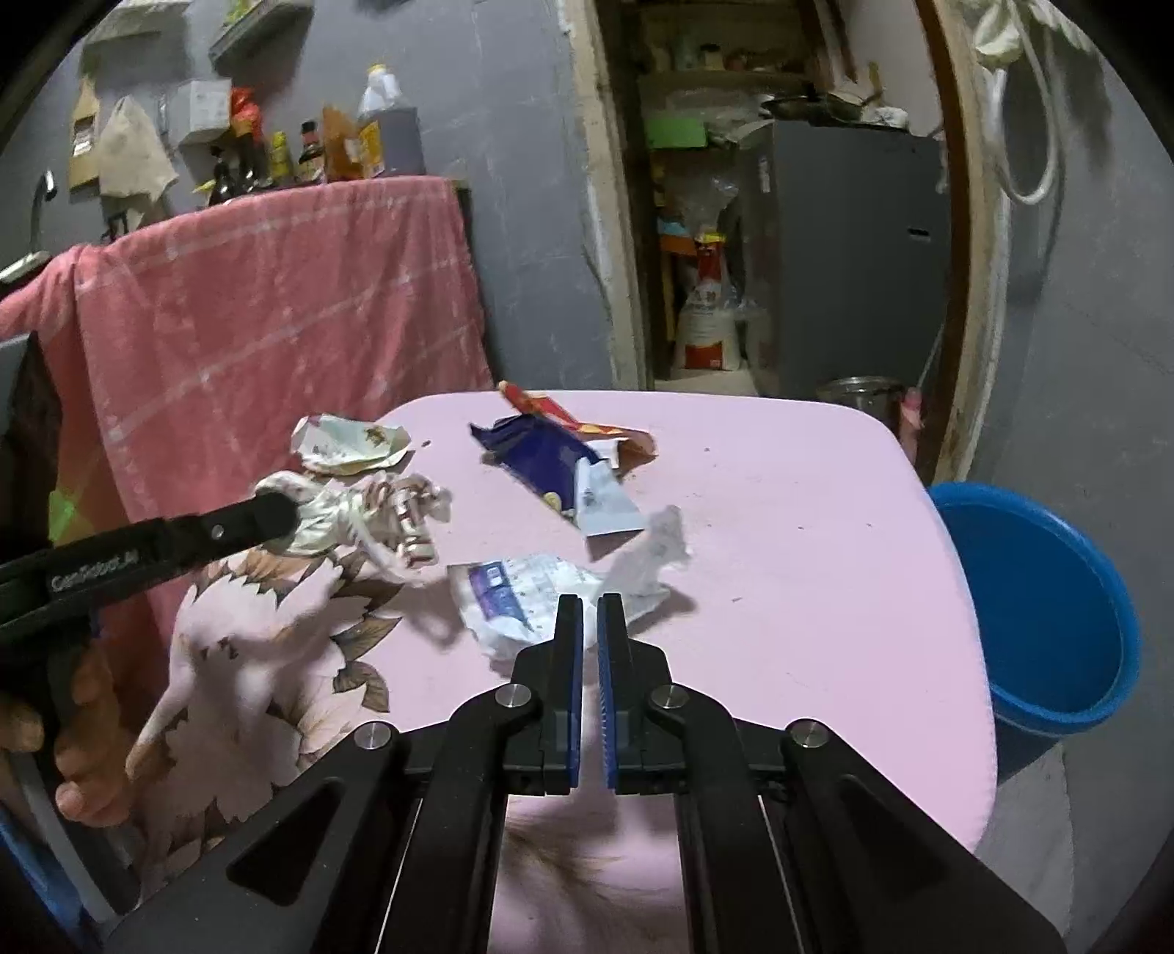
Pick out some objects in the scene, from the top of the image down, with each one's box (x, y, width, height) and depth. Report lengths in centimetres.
1. dark glass bottle: [298, 120, 28, 64], 56.6 cm
2. dark gray refrigerator: [737, 121, 212, 278], 82.0 cm
3. red and white sack: [673, 243, 69, 127], 155.9 cm
4. metal pot: [817, 376, 88, 57], 82.4 cm
5. white plastic wrapper: [291, 414, 119, 62], 32.6 cm
6. dark blue wrapper: [470, 414, 131, 103], 26.2 cm
7. white plastic wrapper: [255, 470, 196, 113], 15.6 cm
8. white plastic wrapper: [448, 506, 241, 154], 15.4 cm

